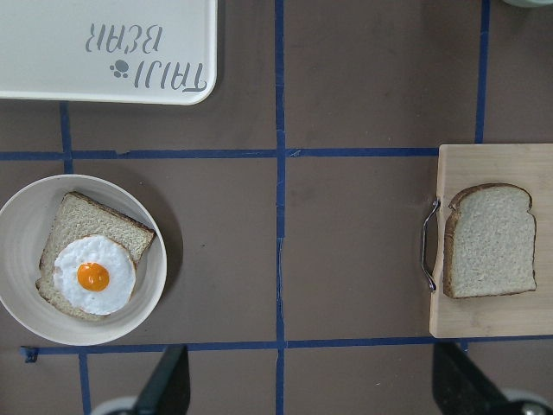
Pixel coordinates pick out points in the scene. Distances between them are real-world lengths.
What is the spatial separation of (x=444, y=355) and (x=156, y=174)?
0.396 m

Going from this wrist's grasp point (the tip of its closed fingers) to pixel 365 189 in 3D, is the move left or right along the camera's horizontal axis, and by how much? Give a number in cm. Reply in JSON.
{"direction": "right", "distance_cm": 9.1}

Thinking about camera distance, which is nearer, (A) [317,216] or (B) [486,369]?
(A) [317,216]

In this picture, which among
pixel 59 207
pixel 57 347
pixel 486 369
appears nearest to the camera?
pixel 59 207

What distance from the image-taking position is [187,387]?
146 mm

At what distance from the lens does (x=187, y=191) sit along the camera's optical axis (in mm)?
470

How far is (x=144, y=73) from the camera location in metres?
0.448

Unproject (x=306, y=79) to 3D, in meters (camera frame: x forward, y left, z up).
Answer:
(0.459, -0.028, 0.144)

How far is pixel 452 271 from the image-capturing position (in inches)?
18.50

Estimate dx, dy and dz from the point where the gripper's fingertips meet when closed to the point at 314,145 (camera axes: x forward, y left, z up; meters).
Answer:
(0.311, -0.028, 0.130)

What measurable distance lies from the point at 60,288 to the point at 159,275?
0.364 ft

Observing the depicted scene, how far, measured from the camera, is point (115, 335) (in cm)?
46.3

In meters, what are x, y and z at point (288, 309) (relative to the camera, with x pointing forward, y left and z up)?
(0.497, -0.008, -0.131)

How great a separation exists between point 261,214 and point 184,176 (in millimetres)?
101

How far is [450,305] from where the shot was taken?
0.490 m

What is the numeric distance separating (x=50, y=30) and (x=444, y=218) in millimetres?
495

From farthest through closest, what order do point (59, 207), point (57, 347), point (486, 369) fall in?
point (486, 369)
point (57, 347)
point (59, 207)

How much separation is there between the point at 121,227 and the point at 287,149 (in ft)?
0.685

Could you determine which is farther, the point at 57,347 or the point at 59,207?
the point at 57,347

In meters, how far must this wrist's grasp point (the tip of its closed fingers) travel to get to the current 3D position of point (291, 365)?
0.377

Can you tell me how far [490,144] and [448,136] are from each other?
0.158 feet

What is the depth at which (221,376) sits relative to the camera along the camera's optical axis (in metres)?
0.505

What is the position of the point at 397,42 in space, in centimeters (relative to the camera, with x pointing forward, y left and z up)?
(45.8, -13.3, 18.6)

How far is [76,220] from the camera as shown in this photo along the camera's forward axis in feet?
1.471

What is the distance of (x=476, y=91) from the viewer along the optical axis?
471mm

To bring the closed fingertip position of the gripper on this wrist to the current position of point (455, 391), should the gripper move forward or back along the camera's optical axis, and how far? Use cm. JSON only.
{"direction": "back", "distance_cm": 3.3}
